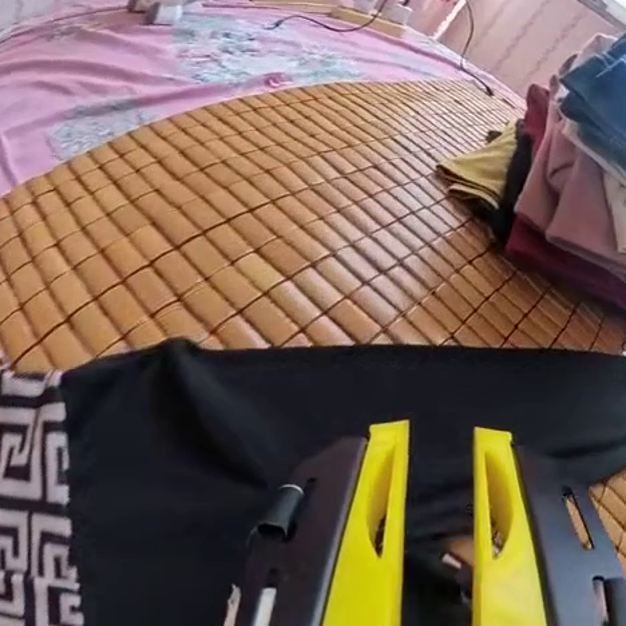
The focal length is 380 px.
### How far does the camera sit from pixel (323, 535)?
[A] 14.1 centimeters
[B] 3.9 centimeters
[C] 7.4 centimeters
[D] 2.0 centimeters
C

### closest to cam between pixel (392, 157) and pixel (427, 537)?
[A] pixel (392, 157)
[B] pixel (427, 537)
B

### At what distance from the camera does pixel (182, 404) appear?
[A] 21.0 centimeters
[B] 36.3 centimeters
A

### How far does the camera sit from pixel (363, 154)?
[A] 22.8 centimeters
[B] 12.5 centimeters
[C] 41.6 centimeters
C

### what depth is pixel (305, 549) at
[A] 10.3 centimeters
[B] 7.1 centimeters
B

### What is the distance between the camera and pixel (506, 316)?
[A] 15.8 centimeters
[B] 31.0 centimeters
B

